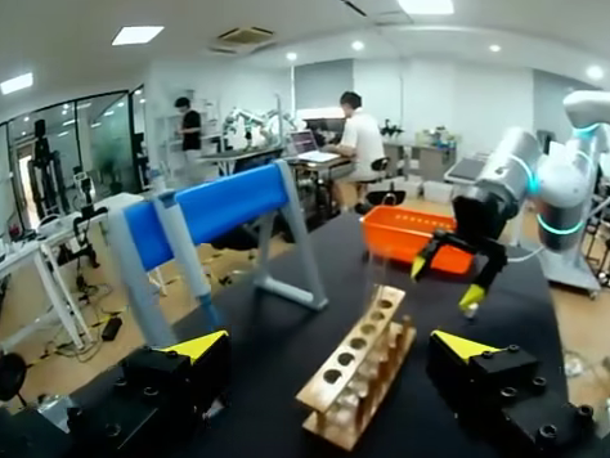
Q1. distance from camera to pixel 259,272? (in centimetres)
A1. 57.2 cm

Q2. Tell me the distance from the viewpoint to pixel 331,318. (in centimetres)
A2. 47.8 cm

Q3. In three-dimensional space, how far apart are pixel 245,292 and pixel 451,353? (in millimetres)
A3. 523 mm

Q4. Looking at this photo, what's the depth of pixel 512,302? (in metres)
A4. 0.445 m

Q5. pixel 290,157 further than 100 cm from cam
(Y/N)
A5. Y

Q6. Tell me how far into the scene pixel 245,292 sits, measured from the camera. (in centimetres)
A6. 56.4 cm

